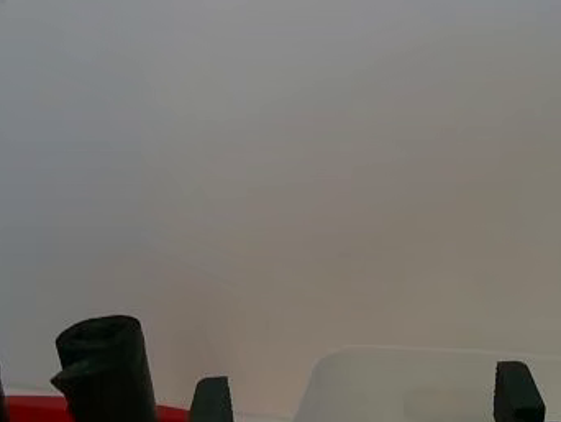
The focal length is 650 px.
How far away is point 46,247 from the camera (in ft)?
1.858

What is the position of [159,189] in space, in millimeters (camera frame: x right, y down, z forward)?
(-93, -17, 517)

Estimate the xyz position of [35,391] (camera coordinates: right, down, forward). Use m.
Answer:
(-0.225, 0.167, 0.628)

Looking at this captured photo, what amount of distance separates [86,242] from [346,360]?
0.246 metres

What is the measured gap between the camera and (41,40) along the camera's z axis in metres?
0.503

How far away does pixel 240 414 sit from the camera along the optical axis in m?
0.573

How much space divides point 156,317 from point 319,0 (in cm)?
29.5

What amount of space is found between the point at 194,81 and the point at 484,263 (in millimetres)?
250

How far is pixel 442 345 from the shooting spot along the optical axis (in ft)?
1.616

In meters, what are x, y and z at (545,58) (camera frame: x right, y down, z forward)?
(0.172, -0.099, 0.401)

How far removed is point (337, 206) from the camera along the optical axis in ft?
1.571

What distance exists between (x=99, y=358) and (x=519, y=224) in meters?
0.286

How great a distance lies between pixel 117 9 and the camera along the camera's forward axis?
1.565 feet

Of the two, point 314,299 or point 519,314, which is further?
point 314,299

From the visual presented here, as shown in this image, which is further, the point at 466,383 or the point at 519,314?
the point at 519,314

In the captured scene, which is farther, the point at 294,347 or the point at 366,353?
the point at 294,347

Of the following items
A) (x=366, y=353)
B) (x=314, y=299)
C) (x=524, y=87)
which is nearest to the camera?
(x=524, y=87)

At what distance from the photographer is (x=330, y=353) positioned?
17.04 inches

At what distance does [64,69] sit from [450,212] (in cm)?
30.9

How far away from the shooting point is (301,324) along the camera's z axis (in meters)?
0.523

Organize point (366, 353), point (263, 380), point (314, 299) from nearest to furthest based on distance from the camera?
1. point (366, 353)
2. point (314, 299)
3. point (263, 380)

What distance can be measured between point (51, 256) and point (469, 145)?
35.9cm

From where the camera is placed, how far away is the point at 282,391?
1.813 feet
